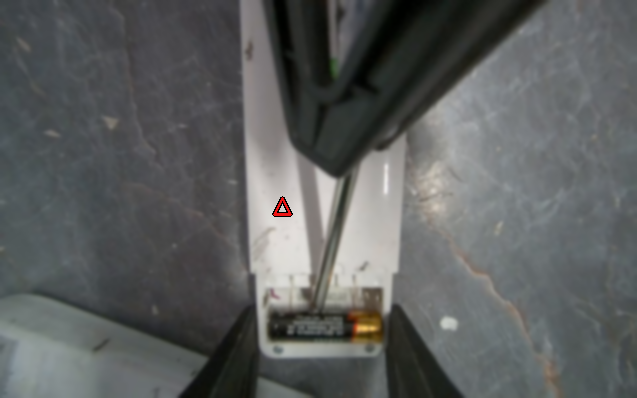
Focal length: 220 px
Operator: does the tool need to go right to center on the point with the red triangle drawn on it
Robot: no
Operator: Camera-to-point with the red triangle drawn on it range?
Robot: 77 millimetres
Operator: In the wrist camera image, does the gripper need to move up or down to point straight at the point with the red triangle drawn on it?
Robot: up
